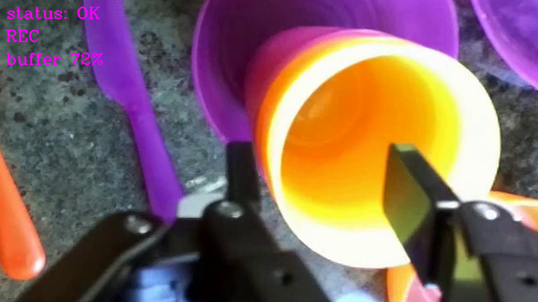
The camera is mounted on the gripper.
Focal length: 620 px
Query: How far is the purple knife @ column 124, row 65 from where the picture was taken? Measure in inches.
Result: 11.7 inches
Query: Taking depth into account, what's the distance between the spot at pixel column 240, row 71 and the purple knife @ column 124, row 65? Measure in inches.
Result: 2.3 inches
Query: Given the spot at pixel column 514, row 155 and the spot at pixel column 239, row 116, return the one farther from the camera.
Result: The spot at pixel column 514, row 155
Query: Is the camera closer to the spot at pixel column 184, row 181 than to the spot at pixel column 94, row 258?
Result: Nope
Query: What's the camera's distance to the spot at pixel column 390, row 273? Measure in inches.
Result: 14.3 inches
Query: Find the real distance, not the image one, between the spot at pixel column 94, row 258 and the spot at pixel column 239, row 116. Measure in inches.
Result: 7.9 inches
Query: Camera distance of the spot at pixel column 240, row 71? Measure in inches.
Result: 12.2 inches
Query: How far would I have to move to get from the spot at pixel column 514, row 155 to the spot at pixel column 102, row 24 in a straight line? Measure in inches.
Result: 9.3 inches
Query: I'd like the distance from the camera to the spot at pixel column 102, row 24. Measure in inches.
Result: 11.4 inches
